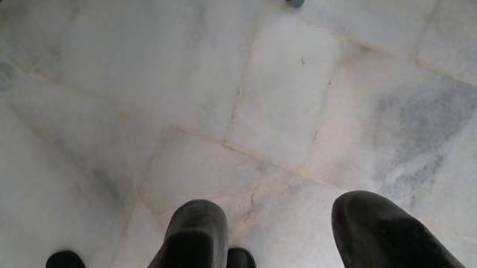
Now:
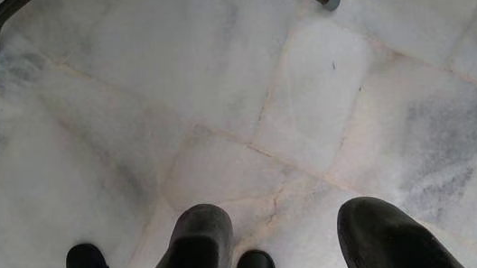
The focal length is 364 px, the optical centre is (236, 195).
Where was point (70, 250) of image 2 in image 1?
[49, 258]
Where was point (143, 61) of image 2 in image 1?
[113, 65]
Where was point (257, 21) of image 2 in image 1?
[225, 20]
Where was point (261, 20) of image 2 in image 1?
[229, 19]
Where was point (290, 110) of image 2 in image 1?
[262, 107]
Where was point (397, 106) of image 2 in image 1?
[366, 98]
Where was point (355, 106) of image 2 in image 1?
[325, 100]
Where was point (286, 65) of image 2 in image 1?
[256, 63]
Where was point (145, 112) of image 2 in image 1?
[118, 116]
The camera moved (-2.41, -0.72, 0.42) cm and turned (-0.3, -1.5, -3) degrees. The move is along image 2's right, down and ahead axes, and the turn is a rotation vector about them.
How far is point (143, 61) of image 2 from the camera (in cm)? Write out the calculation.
In image 1: (113, 65)
Lens distortion: small
Corrected for the turn = (113, 65) rotated by (0.3, 1.5, 3) degrees = (130, 58)
Disparity in x = 130 - 143 = -13 px
Pixels from centre = 130 - 236 = -106 px
Depth = (focal length * move right - pixels from centre * move ahead) / disparity = (364 * (-2.41) - (-106) * 0.42) / (-13) = (-877.24 - (-44.52)) / (-13) = -832.72 / (-13) = 64.1 cm
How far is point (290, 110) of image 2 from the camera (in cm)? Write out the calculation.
In image 1: (262, 107)
Lens distortion: small
Corrected for the turn = (262, 107) rotated by (0.3, 1.5, 3) degrees = (276, 107)
Disparity in x = 276 - 290 = -14 px
Pixels from centre = 276 - 236 = 40 px
Depth = (focal length * move right - pixels from centre * move ahead) / disparity = (364 * (-2.41) - 40 * 0.42) / (-14) = (-877.24 - 16.8) / (-14) = -894.04 / (-14) = 63.9 cm
